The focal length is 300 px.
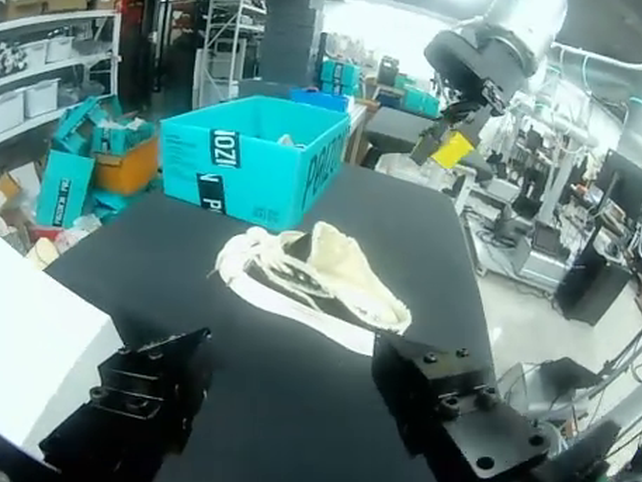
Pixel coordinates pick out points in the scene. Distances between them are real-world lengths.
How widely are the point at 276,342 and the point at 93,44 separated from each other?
2.278 meters

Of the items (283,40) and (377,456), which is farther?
(283,40)

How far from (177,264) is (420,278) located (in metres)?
0.393

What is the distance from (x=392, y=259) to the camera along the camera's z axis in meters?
0.521

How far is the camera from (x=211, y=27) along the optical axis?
273.5cm

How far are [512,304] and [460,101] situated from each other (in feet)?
5.846

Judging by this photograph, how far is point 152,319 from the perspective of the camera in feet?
1.039

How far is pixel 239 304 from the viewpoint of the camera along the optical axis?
14.72 inches

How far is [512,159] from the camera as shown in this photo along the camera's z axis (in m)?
2.834

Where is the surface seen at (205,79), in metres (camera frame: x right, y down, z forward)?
(-1.407, -2.023, 3.115)

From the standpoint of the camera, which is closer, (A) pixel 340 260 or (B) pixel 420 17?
(A) pixel 340 260

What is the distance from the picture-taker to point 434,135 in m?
0.356

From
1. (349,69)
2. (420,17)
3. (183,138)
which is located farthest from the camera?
(420,17)

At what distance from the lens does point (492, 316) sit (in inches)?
58.49

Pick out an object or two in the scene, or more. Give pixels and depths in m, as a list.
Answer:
- shoe [316, 277]: 0.301 m

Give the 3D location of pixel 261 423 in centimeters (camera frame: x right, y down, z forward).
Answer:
(-5.4, 18.4, 25.2)

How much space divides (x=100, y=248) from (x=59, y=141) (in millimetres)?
1208

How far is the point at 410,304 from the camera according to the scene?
435 millimetres
